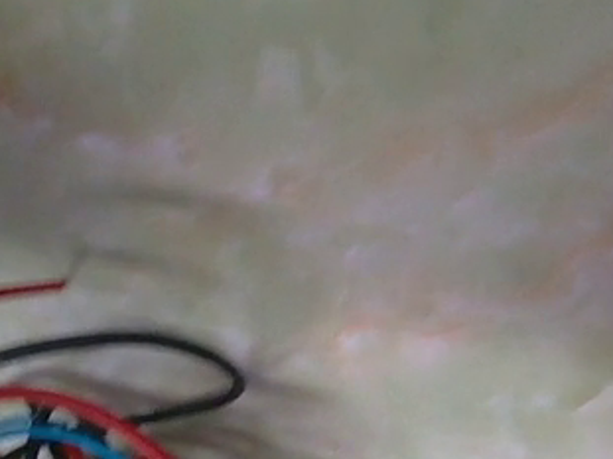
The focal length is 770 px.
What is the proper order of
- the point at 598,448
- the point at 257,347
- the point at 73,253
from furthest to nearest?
1. the point at 73,253
2. the point at 257,347
3. the point at 598,448

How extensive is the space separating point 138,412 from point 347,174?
0.287 ft

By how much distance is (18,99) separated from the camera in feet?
0.771

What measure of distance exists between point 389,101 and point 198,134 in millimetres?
53

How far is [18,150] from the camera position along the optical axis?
0.770 feet

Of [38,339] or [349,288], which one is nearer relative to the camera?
[349,288]

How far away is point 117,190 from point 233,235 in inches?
1.53

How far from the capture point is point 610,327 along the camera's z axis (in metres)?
0.149

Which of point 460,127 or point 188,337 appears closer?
point 460,127

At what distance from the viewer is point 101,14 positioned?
22.0 cm

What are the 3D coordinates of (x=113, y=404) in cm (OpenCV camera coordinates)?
(-5.2, 4.8, 21.6)

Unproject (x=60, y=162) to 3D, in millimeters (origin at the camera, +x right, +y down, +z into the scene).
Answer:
(-66, -18, 227)

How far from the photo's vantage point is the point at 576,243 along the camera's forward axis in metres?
0.154

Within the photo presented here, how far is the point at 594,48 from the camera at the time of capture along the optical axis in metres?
0.153

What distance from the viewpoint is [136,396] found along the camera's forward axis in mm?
212

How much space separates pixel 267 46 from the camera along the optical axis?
194 mm

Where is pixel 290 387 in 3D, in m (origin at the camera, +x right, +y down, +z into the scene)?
(-0.004, 0.038, 0.188)

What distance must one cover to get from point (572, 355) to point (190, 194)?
10.4 centimetres

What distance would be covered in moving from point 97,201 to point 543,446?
5.28 inches

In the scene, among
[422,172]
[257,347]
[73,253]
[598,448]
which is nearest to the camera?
[598,448]

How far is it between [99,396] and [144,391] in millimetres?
16

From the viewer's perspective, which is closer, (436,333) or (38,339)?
(436,333)

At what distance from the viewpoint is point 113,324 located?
0.710 ft
